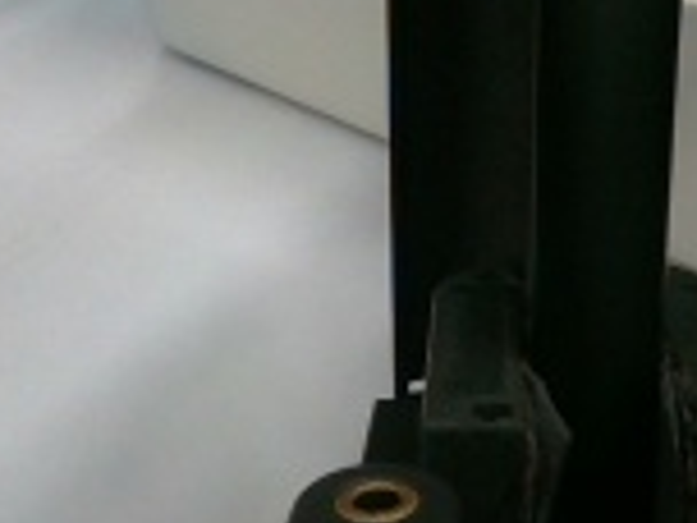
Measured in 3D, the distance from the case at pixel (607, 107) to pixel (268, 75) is 32 cm.
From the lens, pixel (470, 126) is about 11 cm away.
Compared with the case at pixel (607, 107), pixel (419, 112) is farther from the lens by 4 cm.
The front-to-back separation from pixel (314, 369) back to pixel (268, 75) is 9 cm.
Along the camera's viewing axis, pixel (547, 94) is 8 cm out.
